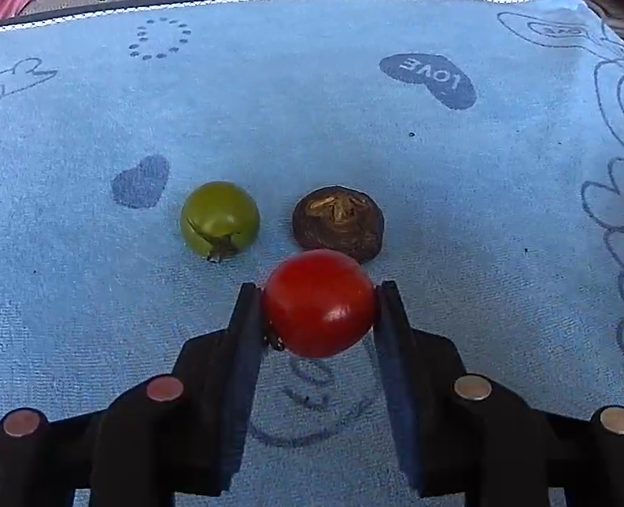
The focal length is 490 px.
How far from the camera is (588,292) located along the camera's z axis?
0.717 ft

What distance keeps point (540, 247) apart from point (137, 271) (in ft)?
0.65

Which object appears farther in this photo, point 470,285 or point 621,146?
point 621,146

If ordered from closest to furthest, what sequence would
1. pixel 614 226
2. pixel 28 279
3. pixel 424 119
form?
pixel 28 279, pixel 614 226, pixel 424 119

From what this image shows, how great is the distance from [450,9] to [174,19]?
263mm

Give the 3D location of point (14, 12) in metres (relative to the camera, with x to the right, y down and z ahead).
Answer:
(-0.876, -0.658, 1.080)

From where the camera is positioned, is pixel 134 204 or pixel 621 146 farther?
pixel 621 146

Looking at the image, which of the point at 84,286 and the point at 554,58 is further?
the point at 554,58

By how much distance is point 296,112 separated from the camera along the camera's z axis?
0.29 meters

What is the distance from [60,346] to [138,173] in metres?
0.10

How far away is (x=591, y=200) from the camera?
10.16 inches

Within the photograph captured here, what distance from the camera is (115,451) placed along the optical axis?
0.07 meters

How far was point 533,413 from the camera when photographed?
76 millimetres

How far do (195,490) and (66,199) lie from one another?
196mm

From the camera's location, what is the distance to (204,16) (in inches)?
14.59

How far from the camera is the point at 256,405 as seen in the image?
0.18 metres

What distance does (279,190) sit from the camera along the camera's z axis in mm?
245

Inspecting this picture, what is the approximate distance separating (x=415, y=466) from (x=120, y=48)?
353mm

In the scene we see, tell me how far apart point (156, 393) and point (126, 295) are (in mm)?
126

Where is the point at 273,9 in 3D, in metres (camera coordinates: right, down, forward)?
(-0.035, -0.213, 0.387)

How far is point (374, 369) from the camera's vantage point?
191 mm

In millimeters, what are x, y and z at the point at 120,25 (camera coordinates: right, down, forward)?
(-163, -185, 349)

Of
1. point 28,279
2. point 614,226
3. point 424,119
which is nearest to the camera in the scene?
point 28,279
